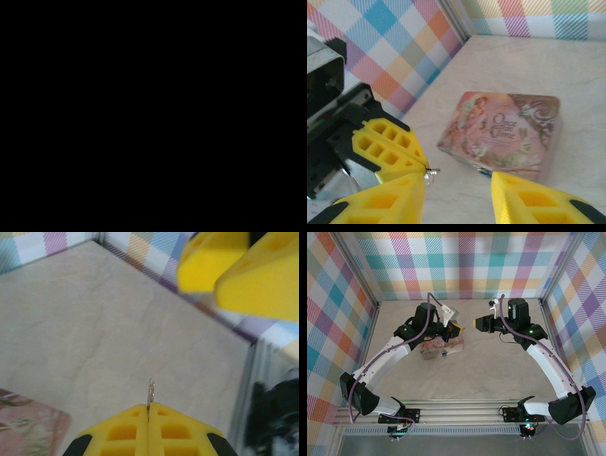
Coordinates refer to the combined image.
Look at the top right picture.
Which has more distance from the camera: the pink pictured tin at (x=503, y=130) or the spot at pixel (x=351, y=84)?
the spot at pixel (x=351, y=84)
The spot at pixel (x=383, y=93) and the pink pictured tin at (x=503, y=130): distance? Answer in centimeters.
roughly 54.2 cm
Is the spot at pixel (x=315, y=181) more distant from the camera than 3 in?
yes
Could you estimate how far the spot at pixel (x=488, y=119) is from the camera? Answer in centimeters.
roughly 42.2 cm
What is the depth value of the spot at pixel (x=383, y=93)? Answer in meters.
roughly 0.743 m
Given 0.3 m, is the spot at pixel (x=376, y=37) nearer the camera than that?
no
